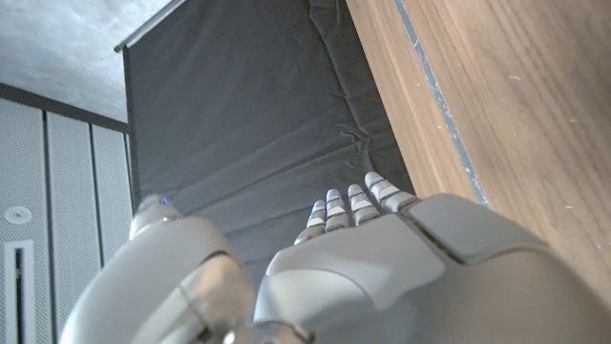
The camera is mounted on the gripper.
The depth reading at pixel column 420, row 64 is 27.2 cm.
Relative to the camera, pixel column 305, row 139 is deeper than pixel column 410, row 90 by 25.0 cm.
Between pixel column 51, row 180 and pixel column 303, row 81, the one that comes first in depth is pixel column 303, row 81.
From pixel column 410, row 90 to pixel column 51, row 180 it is 158.9 cm.
